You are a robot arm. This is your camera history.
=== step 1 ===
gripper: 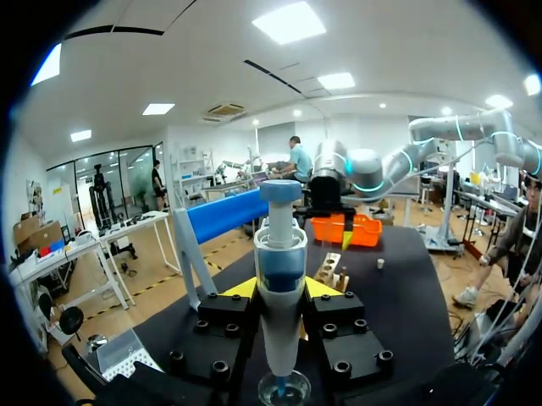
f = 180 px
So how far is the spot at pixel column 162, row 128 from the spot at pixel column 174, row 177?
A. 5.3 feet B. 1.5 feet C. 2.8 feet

A

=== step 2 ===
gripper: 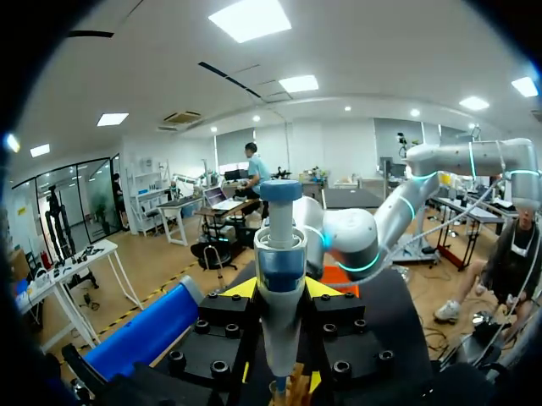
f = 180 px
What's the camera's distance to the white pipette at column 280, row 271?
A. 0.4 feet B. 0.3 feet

B

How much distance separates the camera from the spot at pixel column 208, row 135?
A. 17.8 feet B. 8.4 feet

A

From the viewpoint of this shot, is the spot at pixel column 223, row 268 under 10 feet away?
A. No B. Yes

B

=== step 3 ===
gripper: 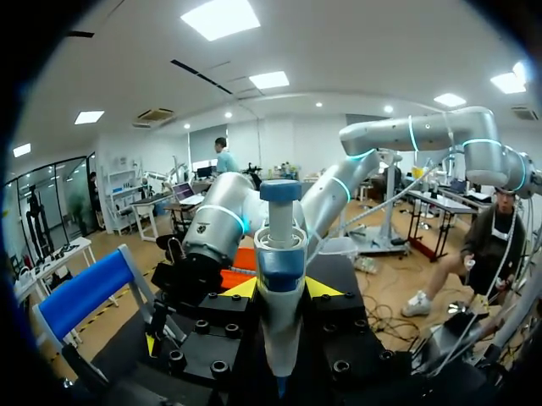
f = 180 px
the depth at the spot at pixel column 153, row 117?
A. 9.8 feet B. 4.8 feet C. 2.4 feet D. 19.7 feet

A

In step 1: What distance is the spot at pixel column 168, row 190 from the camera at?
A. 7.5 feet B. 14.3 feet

B

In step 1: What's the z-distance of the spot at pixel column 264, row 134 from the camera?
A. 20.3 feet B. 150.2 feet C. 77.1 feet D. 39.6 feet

A

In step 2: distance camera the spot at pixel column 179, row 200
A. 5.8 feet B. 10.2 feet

B

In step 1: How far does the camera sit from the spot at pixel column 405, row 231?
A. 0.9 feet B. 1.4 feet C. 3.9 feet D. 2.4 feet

D

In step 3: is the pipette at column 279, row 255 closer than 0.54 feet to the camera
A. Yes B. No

A

